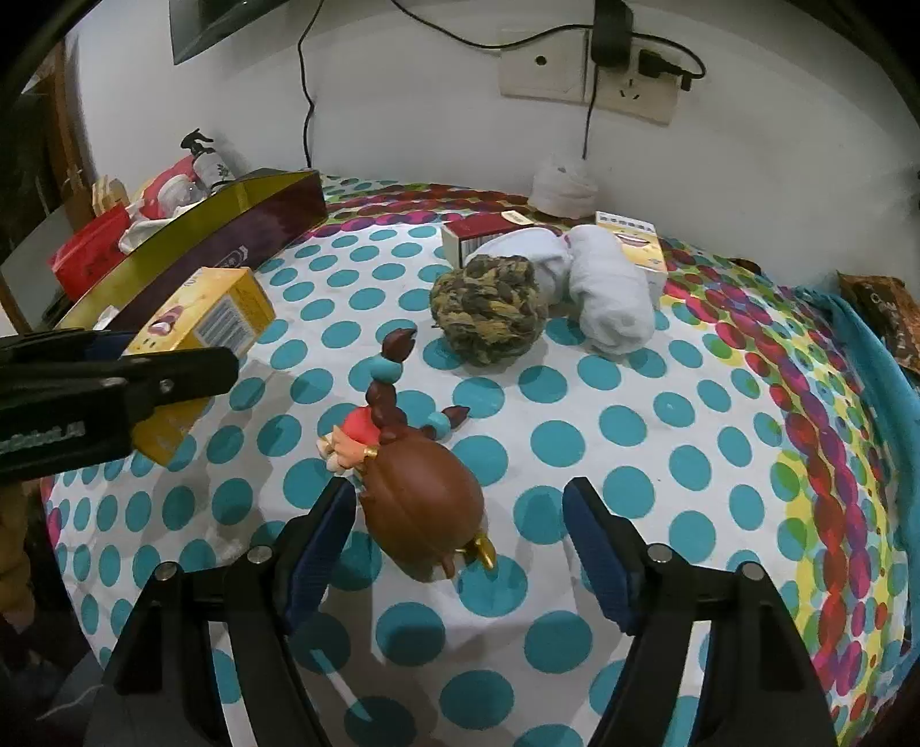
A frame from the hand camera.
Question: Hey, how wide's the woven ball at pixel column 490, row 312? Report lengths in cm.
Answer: 4.8 centimetres, roughly.

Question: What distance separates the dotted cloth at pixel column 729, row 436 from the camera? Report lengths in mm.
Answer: It's about 144 millimetres away.

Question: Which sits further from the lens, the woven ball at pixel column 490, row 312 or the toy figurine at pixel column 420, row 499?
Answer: My answer is the woven ball.

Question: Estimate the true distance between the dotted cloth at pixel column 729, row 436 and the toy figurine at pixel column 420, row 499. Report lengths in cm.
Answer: 16.1 centimetres

